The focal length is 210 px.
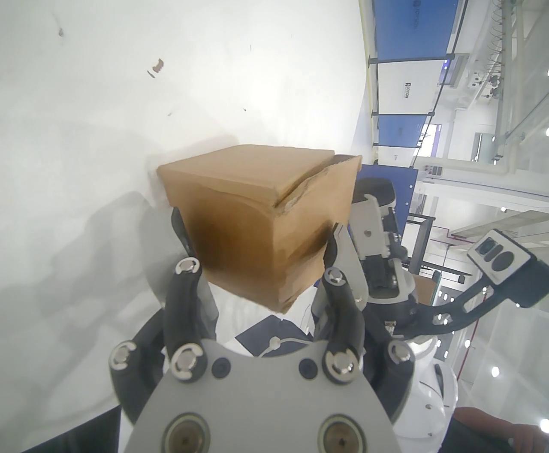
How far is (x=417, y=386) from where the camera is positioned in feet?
0.62

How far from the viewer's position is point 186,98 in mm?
124

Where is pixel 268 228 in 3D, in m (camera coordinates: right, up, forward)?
(0.001, -0.001, 0.093)

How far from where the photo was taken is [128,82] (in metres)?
0.10

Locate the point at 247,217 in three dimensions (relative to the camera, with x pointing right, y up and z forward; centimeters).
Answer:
(-0.9, 0.4, 9.6)

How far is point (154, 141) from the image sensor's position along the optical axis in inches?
4.45

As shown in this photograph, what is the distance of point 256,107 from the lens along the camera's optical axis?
0.18 m

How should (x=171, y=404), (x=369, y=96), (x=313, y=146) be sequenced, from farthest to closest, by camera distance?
(x=369, y=96) > (x=313, y=146) > (x=171, y=404)

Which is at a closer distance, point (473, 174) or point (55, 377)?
point (55, 377)

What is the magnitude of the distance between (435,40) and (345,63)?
11.467 feet

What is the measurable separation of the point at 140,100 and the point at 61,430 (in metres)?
0.19

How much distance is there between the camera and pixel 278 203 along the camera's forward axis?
9.0 cm

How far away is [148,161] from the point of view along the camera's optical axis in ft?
0.37

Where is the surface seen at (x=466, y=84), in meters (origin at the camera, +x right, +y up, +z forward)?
(4.410, 3.125, 4.093)

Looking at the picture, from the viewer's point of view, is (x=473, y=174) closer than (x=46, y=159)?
No

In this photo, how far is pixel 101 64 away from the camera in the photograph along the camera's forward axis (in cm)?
8.3

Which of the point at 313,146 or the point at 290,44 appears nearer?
the point at 290,44

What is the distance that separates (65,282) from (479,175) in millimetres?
6259

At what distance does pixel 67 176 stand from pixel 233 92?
0.12 m

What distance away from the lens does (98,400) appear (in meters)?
0.12

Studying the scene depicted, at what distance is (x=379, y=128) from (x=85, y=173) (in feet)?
17.19

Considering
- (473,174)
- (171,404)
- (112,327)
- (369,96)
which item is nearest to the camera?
(171,404)

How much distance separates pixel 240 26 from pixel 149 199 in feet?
0.47
